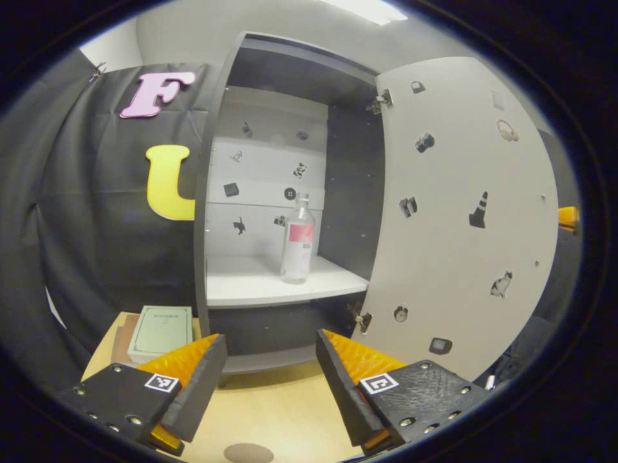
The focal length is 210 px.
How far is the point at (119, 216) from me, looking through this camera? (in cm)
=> The camera is 13.5 centimetres from the point at (119, 216).
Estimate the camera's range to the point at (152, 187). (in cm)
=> Approximately 15.0 centimetres.
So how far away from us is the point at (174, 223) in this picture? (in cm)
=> Looks like 16.6 centimetres.
